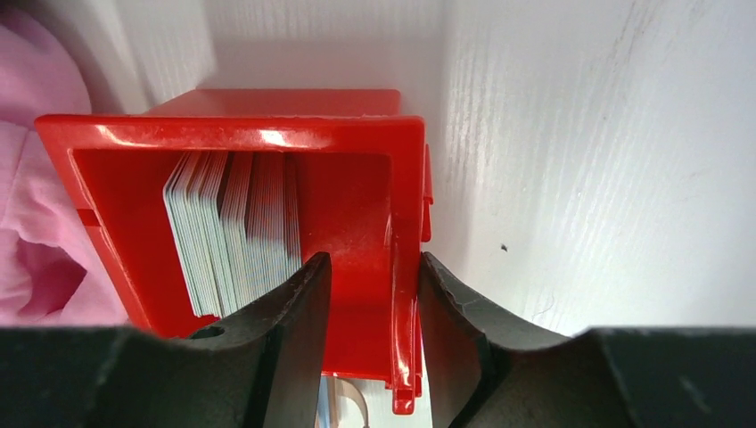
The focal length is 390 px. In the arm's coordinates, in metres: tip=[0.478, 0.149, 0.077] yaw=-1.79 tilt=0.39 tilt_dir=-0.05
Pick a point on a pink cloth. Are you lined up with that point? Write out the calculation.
Pink cloth: pixel (56, 285)
Going straight down, the gripper lands at: (380, 197)
Error right in the image ≈ -0.170 m
Error up in the image ≈ -0.043 m
Image right, in the arm's axes = (cos(yaw), sin(yaw)) = (cos(-1.79), sin(-1.79)) = (-0.217, -0.976)
Image up, in the arm's axes = (-sin(yaw), cos(yaw)) = (0.976, -0.217)
Move = error right · image right + error up · image up = -0.170 · (-0.217, -0.976) + (-0.043) · (0.976, -0.217) = (-0.005, 0.175) m
New position = tip + move = (0.478, 0.149) + (-0.005, 0.175) = (0.473, 0.324) m
Distance to move = √((-0.005)² + 0.175²) = 0.175 m
Lined up (within 0.02 m)? 0.175 ≥ 0.02, so no
